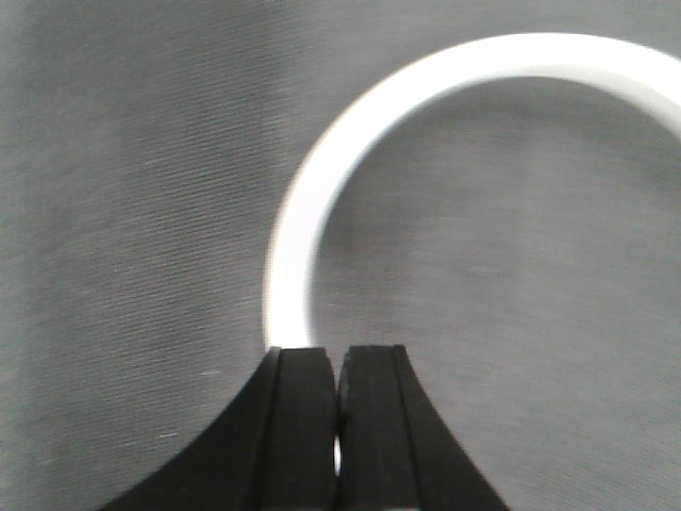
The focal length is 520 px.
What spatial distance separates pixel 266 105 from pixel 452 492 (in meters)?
0.138

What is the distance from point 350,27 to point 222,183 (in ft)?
0.221

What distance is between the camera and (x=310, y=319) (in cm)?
18.1

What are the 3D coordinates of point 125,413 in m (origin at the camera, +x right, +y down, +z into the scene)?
(-0.072, 0.064, 0.187)

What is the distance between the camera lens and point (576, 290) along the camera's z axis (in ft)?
0.572

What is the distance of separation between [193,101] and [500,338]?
0.131m

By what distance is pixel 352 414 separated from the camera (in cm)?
8.5

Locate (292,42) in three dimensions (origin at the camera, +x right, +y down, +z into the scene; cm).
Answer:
(-1.2, -6.4, 17.6)

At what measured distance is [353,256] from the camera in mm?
179

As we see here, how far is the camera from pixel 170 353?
0.185 meters

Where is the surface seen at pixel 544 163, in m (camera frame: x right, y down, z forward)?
(0.070, -0.022, 0.172)

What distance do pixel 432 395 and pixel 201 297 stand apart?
0.282 ft

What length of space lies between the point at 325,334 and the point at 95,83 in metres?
0.118

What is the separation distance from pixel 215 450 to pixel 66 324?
0.445 feet

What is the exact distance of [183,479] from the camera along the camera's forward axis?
0.070 m

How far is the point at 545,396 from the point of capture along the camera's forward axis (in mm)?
177

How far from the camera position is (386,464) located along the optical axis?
0.074 m

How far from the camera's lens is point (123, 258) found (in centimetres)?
18.5
